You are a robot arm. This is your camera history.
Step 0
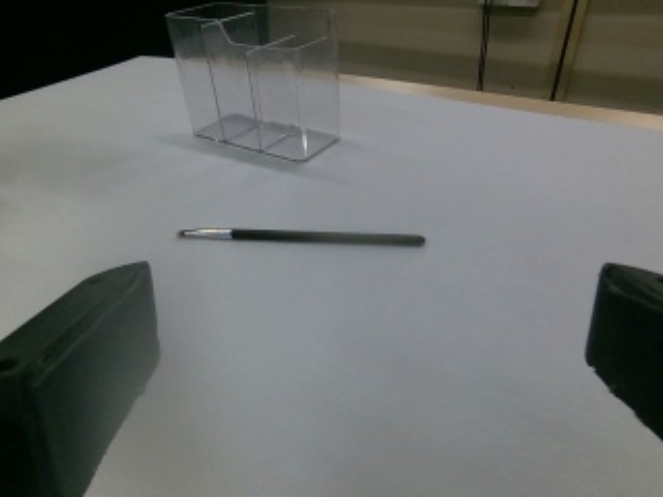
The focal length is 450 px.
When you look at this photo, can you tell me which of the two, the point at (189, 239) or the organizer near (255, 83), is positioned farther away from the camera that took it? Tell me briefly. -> The organizer near (255, 83).
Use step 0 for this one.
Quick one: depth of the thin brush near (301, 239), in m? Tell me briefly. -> Approximately 0.270m.
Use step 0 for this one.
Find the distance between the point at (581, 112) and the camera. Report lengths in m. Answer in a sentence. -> I'd estimate 0.466m.
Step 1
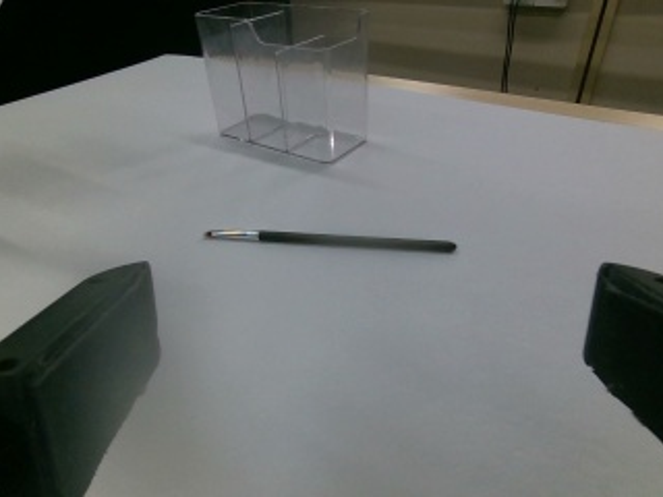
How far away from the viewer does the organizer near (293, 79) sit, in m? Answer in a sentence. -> Its depth is about 0.321m.
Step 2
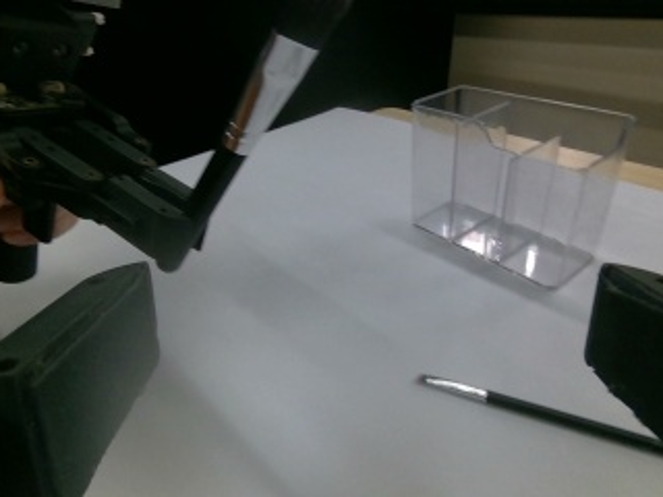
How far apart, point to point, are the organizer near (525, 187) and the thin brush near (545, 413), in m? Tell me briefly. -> Roughly 0.130m in a straight line.
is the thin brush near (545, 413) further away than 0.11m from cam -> Yes
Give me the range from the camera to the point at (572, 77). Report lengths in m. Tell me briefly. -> Close to 1.388m.
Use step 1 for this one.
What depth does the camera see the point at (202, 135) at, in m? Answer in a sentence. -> The point at (202, 135) sits about 0.412m away.
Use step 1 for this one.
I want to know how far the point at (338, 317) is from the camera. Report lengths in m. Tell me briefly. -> Estimated at 0.219m.
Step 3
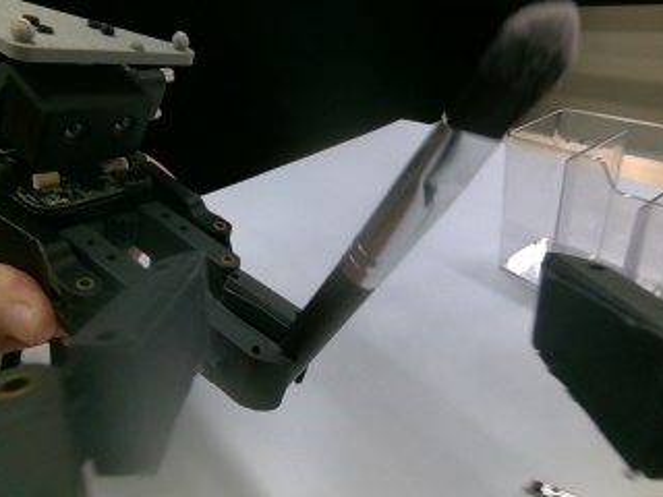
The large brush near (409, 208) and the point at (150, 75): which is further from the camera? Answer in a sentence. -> My answer is the point at (150, 75).
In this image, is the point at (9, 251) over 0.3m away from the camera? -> No
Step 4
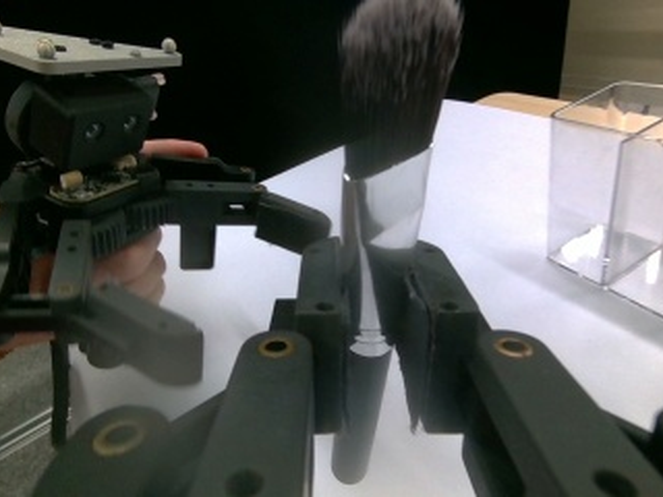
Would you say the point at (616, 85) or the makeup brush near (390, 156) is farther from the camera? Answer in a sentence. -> That's the point at (616, 85).
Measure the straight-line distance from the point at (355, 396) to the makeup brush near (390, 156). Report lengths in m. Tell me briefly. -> Around 0.051m, point to point.
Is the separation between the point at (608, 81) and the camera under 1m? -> No
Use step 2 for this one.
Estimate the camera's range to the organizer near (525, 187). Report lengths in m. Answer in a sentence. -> Its depth is about 0.272m.
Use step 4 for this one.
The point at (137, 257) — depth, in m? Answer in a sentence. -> It's roughly 0.218m from the lens.
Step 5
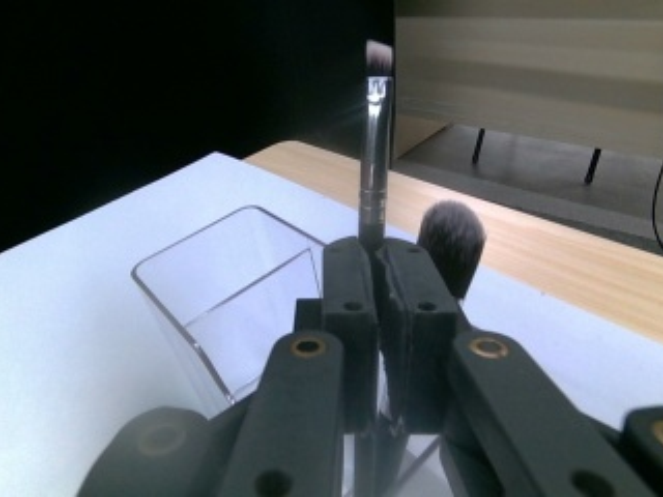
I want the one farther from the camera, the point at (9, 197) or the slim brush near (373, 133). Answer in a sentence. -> My answer is the point at (9, 197).
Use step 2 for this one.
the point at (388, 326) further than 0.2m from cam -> Yes
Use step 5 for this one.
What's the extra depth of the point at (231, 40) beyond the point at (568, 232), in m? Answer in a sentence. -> It's 0.472m deeper.
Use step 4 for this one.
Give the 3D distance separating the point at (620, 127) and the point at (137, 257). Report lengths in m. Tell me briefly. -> Approximately 0.281m.
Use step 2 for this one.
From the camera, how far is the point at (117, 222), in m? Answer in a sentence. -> I'd say 0.185m.
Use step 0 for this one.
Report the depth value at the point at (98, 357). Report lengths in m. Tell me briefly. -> Around 0.067m.
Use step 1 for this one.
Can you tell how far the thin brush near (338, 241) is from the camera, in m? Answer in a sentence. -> The depth is 0.266m.
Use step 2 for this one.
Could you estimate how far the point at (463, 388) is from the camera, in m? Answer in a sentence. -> It's roughly 0.231m from the lens.
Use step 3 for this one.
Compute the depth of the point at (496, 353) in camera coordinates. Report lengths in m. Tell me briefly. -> Roughly 0.260m from the viewpoint.
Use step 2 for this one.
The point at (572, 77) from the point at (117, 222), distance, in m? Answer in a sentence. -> It's about 1.556m.
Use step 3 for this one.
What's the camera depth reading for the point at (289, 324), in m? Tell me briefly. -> Estimated at 0.147m.
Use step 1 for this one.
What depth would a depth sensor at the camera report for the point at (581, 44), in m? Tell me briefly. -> Close to 1.302m.
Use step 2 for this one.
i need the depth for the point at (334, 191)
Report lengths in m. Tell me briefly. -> 0.438m from the camera.
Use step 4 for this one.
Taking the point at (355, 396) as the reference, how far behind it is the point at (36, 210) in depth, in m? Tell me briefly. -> 0.086m, approximately.
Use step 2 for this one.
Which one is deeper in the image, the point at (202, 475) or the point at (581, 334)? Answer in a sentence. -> The farther one is the point at (581, 334).
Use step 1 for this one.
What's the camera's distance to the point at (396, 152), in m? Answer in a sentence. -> The depth is 0.362m.
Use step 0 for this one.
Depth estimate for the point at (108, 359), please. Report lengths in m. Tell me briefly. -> 0.070m.
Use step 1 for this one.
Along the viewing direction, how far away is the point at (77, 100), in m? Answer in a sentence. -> I'd say 0.511m.
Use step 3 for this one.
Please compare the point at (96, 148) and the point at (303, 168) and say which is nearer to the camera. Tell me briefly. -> The point at (96, 148), it seems.
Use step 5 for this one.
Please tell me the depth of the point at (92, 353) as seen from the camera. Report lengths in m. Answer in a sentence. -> It's roughly 0.285m from the lens.
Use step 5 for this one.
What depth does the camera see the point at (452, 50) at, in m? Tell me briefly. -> Estimated at 1.381m.
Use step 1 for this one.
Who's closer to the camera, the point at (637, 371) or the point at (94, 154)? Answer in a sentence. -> The point at (637, 371) is nearer the lens.
